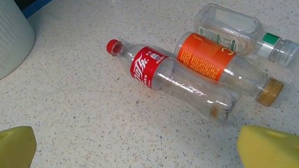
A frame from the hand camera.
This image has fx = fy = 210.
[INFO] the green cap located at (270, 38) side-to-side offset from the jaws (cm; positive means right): 21.2
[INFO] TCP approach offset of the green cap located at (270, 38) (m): 0.229
